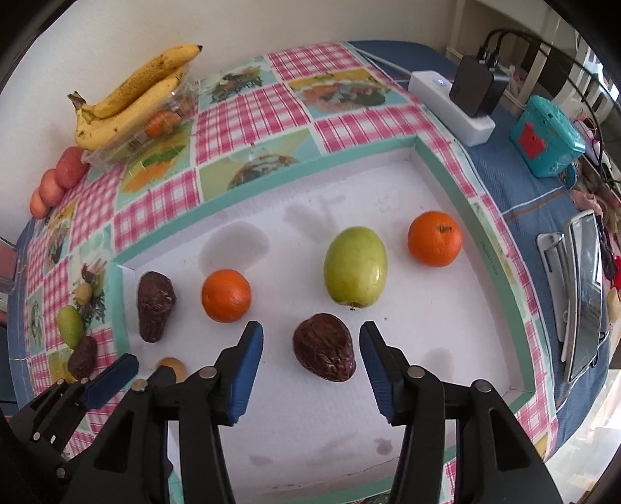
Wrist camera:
Is the wrinkled brown fruit located at (322, 340) the wrong answer to 'which is more to the right in this image, the wrinkled brown fruit located at (322, 340) or the white power strip located at (427, 84)?'
Yes.
Does a band rising from the image's bottom edge touch the green apple located at (356, 263) before it touches the white power strip located at (427, 84)?
Yes.
Someone meant to say 'the left one' of the wrinkled brown fruit located at (322, 340) and the white power strip located at (427, 84), as the camera sees them, but said 'the right one' by mistake. Which did they intend, the wrinkled brown fruit located at (322, 340) or the white power strip located at (427, 84)?
The wrinkled brown fruit.
